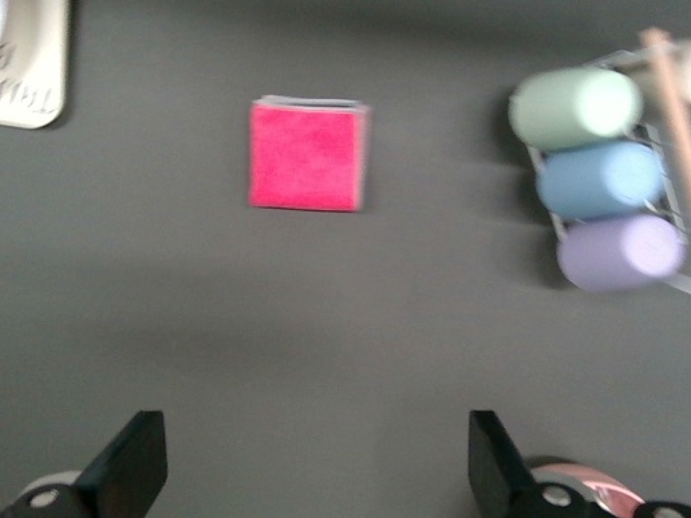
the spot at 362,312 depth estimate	61.7 cm
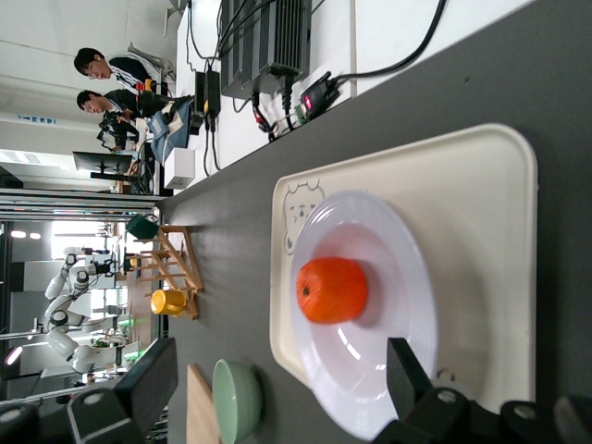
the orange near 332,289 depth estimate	33.3 cm
